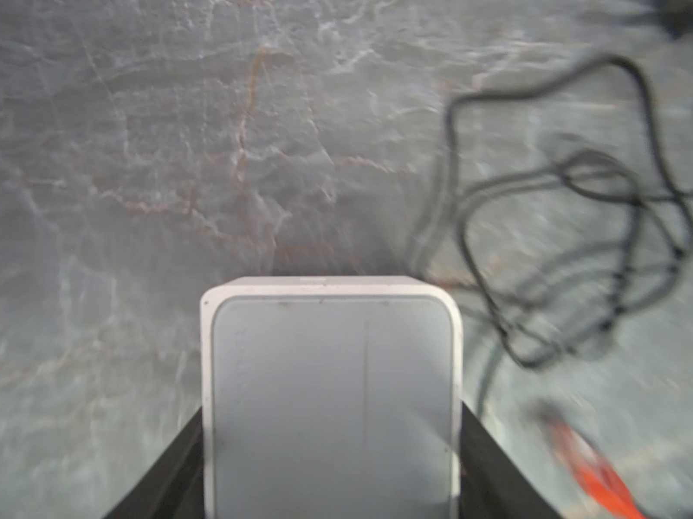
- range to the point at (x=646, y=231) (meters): 0.124
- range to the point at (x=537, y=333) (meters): 0.122
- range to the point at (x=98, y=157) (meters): 0.093
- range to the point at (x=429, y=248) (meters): 0.112
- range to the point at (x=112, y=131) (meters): 0.093
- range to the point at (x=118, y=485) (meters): 0.104
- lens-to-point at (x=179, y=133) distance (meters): 0.096
